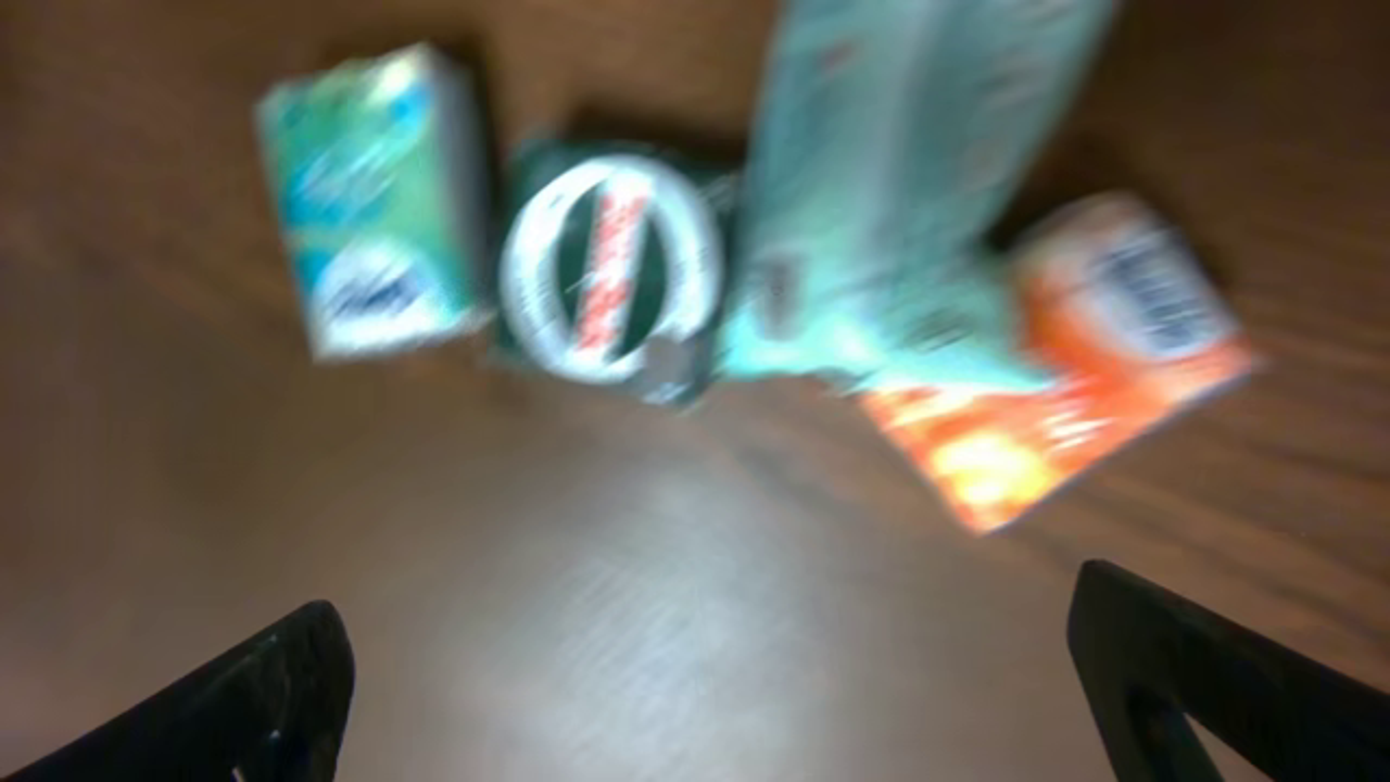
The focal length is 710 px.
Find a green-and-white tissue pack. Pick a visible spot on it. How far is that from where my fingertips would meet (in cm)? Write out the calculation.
Where the fingertips would meet: pixel (687, 647), depth ~ 9.5 cm
Green-and-white tissue pack: pixel (370, 127), depth ~ 18.5 cm
Forward = object depth - fingertip depth = 18.5 - 9.5 = 9.0 cm
Right of the fingertips ~ -8.4 cm
Down from the fingertips ~ -10.4 cm
Straight-line distance = sqrt(forward**2 + right**2 + down**2) = sqrt(9.0**2 + (-8.4)**2 + (-10.4)**2) = 16.1 cm
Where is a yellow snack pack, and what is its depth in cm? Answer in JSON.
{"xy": [1132, 326], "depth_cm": 15.7}
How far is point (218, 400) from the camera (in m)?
0.24
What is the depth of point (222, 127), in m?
0.23
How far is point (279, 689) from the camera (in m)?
0.08
